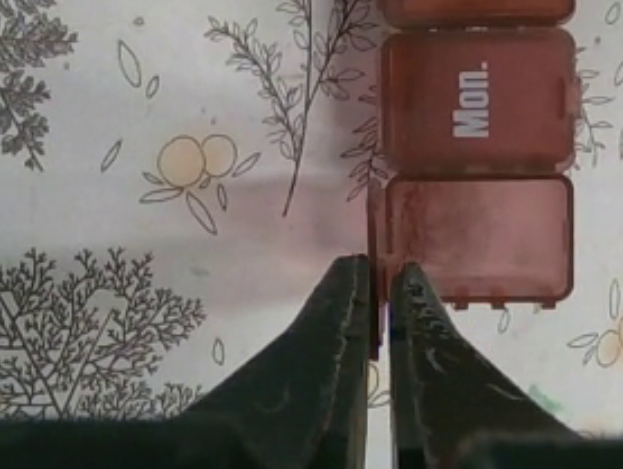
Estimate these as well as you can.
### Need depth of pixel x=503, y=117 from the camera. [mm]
168

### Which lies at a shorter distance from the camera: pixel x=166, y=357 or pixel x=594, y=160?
pixel x=166, y=357

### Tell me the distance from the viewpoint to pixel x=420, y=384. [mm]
93

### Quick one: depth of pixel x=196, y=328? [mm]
186

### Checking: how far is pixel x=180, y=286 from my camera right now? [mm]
184

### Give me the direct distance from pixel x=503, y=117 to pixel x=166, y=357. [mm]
84

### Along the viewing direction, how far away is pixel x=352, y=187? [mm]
196

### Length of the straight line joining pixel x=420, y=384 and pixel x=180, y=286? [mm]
98

